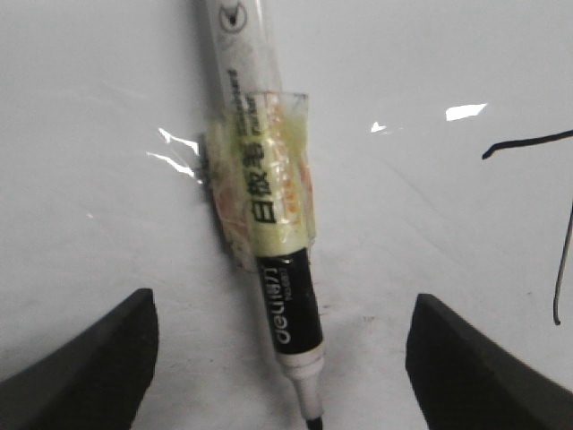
[request] State the distance between the gripper fingertips and the marker.
[reply] 2.5 centimeters
